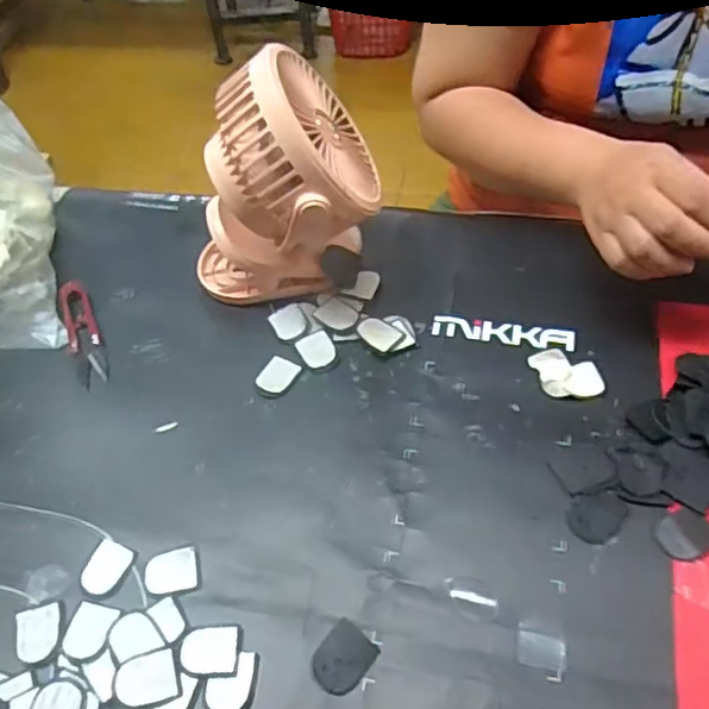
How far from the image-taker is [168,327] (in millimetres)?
520

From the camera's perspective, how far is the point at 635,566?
39.2cm

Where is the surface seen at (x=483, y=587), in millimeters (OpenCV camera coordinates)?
(73, 131, 393)

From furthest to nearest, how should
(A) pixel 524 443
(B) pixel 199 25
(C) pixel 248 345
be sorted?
1. (B) pixel 199 25
2. (C) pixel 248 345
3. (A) pixel 524 443

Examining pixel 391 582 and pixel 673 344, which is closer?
pixel 391 582

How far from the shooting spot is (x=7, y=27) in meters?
1.772

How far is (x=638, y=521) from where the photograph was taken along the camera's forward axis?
0.405 metres

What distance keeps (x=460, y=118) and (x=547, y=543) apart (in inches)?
13.91

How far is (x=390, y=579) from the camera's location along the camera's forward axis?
0.397m

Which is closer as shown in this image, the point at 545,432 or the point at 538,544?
the point at 538,544

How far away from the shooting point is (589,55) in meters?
0.543

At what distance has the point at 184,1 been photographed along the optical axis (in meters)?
2.072

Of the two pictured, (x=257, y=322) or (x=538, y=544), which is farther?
(x=257, y=322)

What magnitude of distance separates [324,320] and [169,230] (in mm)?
173

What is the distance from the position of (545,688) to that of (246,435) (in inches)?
9.07

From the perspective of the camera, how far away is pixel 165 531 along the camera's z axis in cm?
42.6

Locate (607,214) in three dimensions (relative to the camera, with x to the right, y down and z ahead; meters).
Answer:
(0.163, -0.090, 0.451)

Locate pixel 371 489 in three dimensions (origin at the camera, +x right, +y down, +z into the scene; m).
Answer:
(0.011, 0.083, 0.429)

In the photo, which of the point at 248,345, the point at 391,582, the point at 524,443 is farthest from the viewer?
the point at 248,345

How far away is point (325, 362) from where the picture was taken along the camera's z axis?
0.490 m

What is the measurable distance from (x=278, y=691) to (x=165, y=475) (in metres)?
0.153

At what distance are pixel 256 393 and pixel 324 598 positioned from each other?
14.9 cm

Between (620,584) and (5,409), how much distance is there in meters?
0.410
